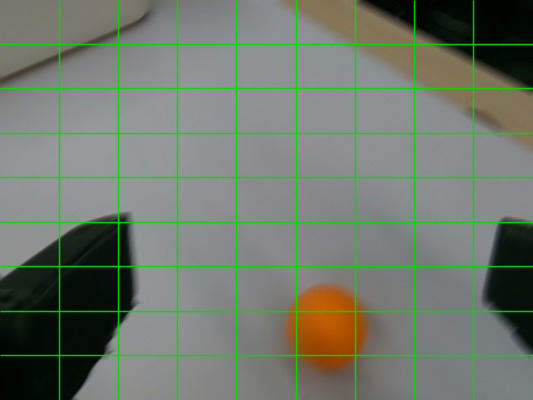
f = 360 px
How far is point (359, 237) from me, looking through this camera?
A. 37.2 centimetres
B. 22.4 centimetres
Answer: B.
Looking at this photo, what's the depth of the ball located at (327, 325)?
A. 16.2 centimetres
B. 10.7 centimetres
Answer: A.
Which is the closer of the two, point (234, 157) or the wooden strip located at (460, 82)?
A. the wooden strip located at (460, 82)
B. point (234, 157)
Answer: B.
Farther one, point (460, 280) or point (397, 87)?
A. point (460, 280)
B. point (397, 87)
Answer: B.
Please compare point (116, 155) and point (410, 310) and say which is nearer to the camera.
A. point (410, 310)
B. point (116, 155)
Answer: A.
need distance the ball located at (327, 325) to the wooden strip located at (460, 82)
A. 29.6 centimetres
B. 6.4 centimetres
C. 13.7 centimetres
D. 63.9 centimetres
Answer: A.
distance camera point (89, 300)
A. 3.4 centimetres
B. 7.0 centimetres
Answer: B.
